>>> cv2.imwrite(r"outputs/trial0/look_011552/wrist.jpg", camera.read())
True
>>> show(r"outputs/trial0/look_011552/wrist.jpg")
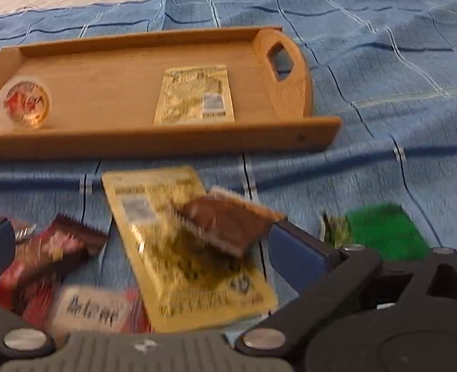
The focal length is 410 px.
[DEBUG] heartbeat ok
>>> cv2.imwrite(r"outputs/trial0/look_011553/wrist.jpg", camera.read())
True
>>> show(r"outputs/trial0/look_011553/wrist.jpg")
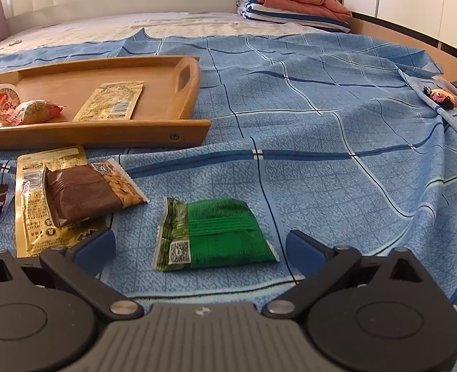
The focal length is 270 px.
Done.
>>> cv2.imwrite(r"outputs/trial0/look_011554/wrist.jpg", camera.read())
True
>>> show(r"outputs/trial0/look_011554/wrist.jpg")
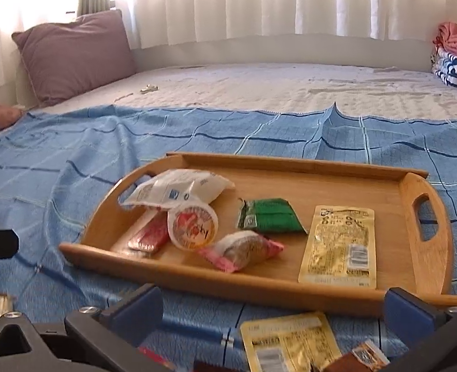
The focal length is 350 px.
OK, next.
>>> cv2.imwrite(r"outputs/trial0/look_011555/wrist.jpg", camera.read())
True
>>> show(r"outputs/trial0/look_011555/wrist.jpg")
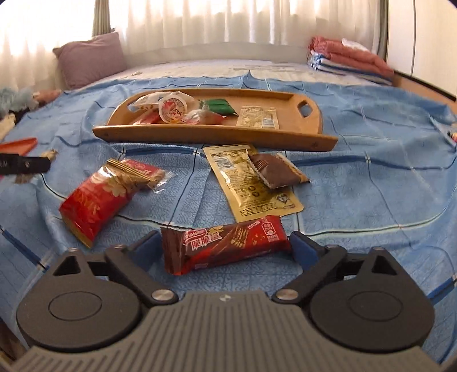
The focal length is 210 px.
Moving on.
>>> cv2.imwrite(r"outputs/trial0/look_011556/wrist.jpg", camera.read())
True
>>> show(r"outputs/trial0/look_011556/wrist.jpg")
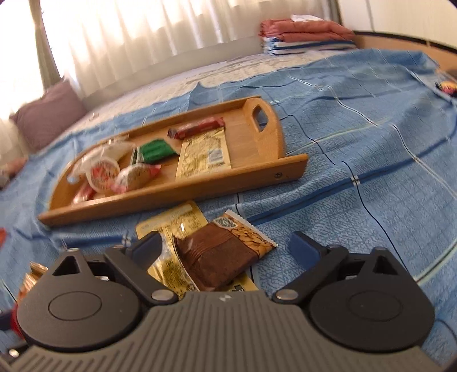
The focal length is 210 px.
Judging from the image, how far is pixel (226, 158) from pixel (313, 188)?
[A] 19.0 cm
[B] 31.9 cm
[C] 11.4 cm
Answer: C
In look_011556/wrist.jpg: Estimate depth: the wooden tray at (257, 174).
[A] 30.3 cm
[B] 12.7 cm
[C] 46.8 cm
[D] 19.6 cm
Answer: D
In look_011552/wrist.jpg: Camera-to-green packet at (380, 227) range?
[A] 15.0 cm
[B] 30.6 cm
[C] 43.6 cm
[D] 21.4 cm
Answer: D
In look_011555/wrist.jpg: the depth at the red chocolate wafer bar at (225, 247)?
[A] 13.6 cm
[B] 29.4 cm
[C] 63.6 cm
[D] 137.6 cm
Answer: A
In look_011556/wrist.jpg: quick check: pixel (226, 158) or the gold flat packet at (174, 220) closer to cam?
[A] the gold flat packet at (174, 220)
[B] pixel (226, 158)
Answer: A
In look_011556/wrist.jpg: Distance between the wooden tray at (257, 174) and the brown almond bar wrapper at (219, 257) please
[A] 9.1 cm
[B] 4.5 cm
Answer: A
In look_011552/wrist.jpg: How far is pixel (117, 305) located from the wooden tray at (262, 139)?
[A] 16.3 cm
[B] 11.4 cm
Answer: A
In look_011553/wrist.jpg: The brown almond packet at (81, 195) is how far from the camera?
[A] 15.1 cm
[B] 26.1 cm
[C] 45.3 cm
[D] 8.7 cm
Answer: A
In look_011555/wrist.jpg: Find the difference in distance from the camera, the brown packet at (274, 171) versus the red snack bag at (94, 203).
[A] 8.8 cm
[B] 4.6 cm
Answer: B
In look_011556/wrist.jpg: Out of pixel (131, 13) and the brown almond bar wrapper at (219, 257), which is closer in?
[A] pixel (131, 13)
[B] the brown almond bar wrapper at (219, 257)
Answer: B
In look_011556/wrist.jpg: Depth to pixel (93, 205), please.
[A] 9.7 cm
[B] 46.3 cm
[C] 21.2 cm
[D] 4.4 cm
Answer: C
